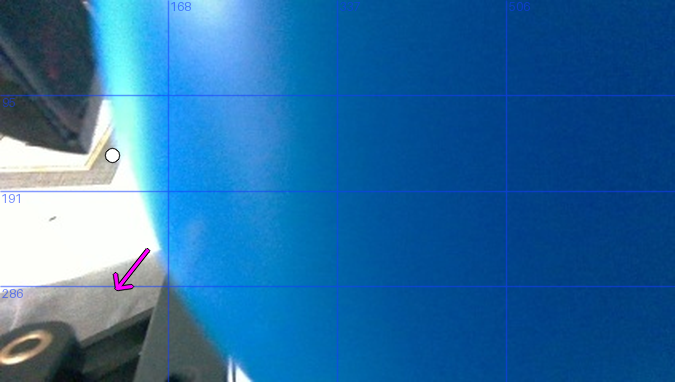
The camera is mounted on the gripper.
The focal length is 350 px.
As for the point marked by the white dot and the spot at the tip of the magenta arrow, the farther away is the point marked by the white dot.
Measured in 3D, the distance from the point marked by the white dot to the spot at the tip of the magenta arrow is 145.3 cm.
